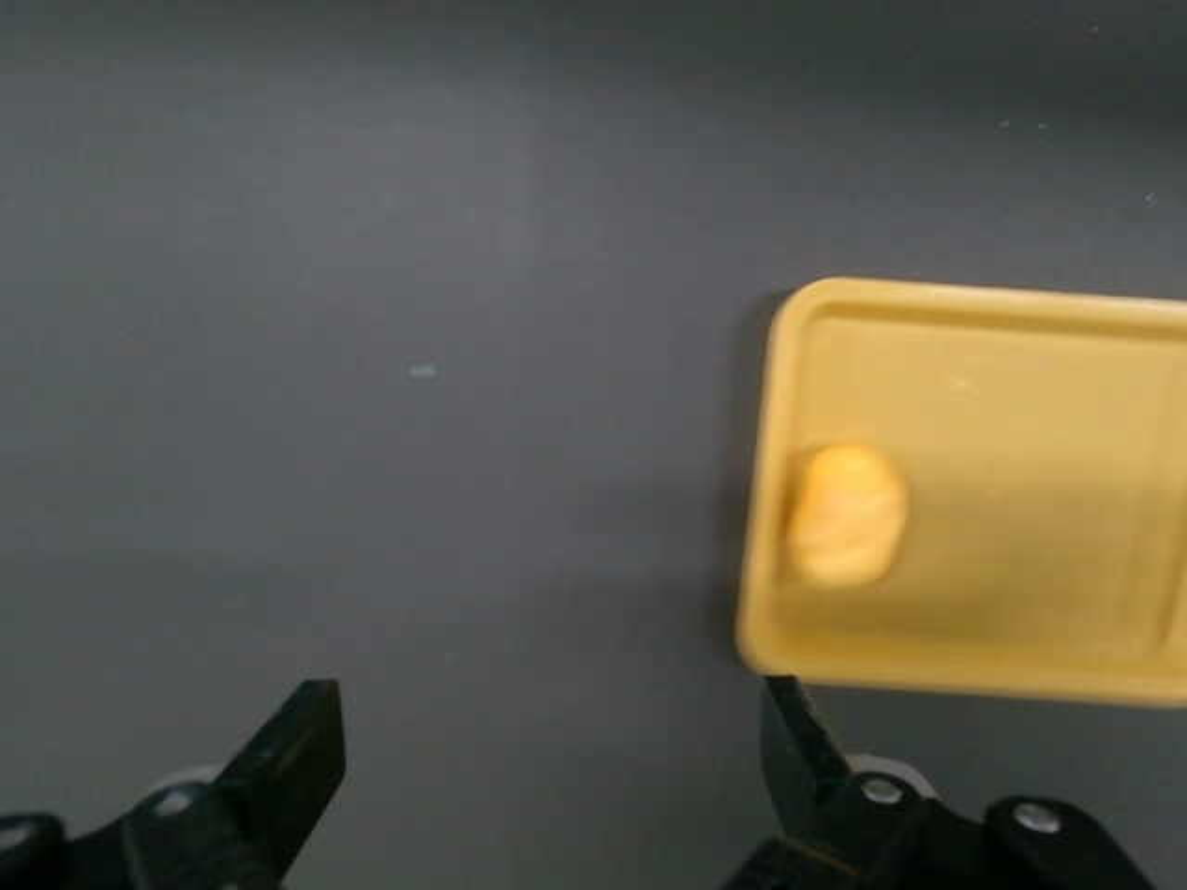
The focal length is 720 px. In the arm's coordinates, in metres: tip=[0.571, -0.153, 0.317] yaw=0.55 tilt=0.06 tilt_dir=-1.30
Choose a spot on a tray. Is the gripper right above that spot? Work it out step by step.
Tray: pixel (1039, 392)
Spot straight below the gripper: (592, 475)
Offset right in the picture ≈ 0.292 m
Offset up in the picture ≈ 0.050 m
Picture right, in the arm's axes = (cos(yaw), sin(yaw)) = (cos(0.55), sin(0.55)) = (0.853, 0.523)
Picture up, in the arm's axes = (-sin(yaw), cos(yaw)) = (-0.523, 0.853)
Move = offset right · picture right + offset up · picture up = 0.292 · (0.853, 0.523) + 0.050 · (-0.523, 0.853) = (0.223, 0.195) m
New position = tip + move = (0.571, -0.153) + (0.223, 0.195) = (0.794, 0.042) m
Length of the move = √(0.223² + 0.195²) = 0.296 m
Lined up (within 0.02 m)? 0.296 ≥ 0.02, so no
